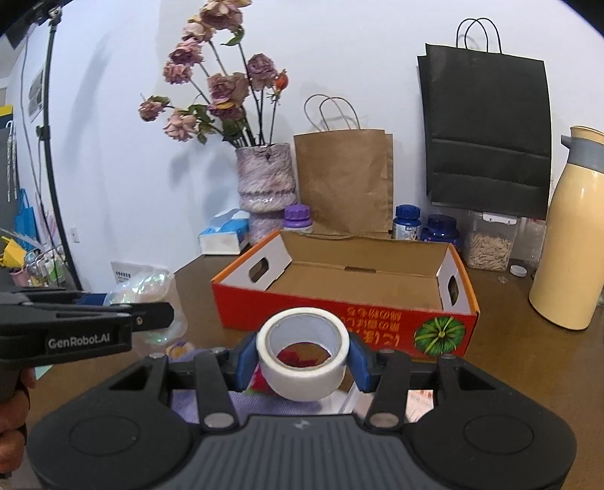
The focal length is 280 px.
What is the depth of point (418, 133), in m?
0.514
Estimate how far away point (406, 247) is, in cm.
46.3
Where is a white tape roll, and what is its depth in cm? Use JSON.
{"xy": [294, 325], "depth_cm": 14.5}
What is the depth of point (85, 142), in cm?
85.6
